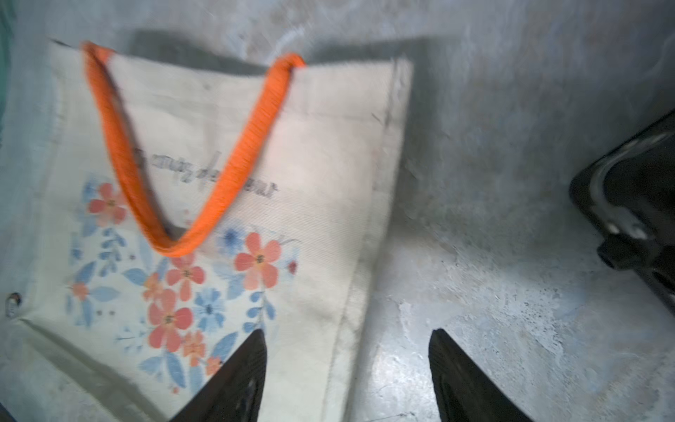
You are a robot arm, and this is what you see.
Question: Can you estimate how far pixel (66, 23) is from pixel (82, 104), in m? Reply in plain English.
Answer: Around 0.198 m.

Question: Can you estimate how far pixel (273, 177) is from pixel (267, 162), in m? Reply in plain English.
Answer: Around 0.010 m.

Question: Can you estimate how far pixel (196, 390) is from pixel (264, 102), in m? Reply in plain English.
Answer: Around 0.206 m.

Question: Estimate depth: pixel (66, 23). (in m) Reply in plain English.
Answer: Close to 0.310 m.

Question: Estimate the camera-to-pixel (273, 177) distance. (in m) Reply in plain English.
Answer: Approximately 0.161 m.

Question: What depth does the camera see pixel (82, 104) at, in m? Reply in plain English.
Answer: Estimated at 0.224 m.

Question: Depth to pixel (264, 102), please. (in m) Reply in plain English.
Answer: 0.151 m from the camera.

